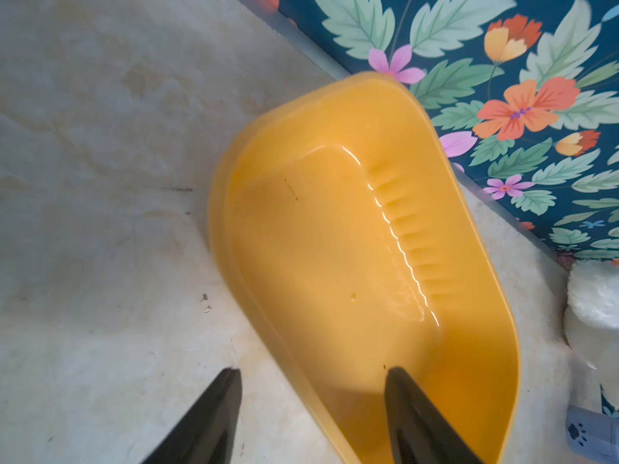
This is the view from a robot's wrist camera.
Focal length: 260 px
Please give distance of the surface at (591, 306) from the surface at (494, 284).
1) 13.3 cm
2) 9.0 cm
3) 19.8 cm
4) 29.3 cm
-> 4)
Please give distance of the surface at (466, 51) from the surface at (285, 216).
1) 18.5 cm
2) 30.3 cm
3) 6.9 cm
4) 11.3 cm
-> 1)
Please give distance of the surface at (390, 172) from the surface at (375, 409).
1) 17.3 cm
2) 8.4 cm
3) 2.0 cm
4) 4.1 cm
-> 1)
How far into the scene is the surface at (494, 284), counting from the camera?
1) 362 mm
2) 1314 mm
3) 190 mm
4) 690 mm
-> 3)
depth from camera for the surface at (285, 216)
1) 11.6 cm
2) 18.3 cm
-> 2)
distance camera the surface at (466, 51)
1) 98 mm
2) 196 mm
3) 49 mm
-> 2)
